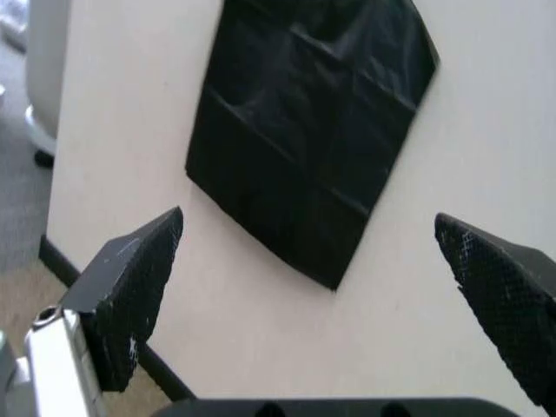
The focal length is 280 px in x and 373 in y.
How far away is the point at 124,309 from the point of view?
7.8 centimetres

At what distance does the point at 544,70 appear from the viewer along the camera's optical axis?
32.2 cm

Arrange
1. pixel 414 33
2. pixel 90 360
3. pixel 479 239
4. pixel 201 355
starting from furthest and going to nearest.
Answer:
pixel 201 355, pixel 414 33, pixel 479 239, pixel 90 360

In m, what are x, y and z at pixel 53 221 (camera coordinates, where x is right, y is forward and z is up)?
(-0.579, 0.736, -0.022)

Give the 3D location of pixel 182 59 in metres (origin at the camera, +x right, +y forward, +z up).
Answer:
(-0.167, 0.512, 0.207)

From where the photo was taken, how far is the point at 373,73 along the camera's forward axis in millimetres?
374

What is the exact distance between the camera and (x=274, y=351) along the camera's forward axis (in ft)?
1.721

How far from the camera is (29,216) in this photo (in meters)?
0.844

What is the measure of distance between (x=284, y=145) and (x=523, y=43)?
0.302m

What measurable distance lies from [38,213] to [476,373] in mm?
1137

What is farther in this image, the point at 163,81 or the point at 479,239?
the point at 163,81

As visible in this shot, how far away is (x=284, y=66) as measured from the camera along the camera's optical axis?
407 millimetres

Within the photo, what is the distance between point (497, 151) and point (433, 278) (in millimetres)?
148

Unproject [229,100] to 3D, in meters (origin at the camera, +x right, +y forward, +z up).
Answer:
(-0.069, 0.445, 0.131)

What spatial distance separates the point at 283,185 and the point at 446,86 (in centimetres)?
23.9

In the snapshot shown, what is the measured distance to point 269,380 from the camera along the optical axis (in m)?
0.538

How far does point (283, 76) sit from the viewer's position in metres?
0.409

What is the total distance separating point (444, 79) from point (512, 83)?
73 mm

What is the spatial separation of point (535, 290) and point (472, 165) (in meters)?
0.356

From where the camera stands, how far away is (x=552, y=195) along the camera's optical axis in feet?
1.103

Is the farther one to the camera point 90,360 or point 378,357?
point 378,357

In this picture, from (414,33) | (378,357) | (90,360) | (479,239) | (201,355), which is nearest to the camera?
(90,360)
